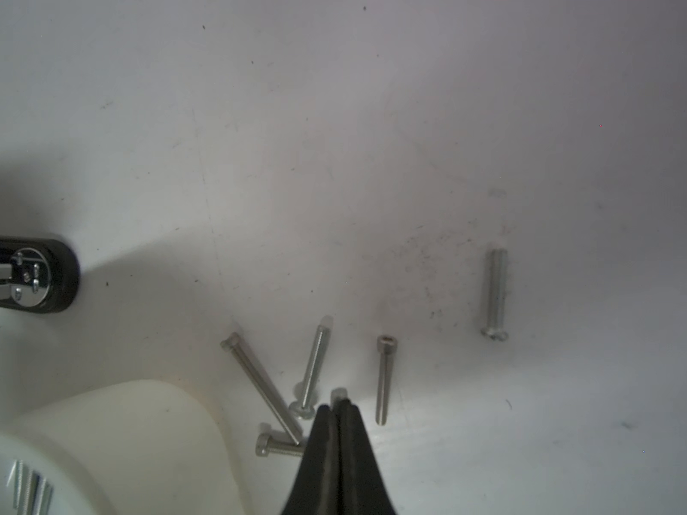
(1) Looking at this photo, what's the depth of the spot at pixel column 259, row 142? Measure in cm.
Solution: 13.0cm.
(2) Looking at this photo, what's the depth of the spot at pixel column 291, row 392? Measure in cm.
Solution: 13.0cm.
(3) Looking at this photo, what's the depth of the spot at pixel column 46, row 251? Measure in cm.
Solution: 13.8cm.
